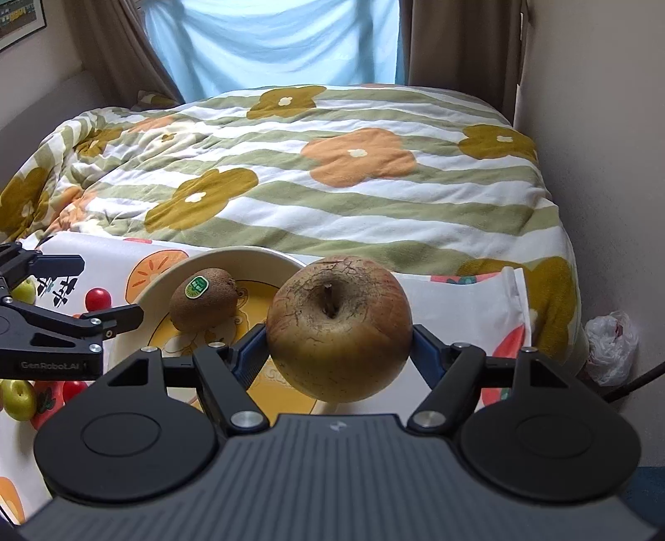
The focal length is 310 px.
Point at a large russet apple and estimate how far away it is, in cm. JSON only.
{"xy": [338, 323], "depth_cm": 11.3}
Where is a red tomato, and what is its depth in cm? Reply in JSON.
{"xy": [98, 299], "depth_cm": 25.9}
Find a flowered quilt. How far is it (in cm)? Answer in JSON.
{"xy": [419, 181], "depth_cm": 66.1}
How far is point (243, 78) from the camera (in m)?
1.34
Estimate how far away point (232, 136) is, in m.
0.91
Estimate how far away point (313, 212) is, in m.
0.62
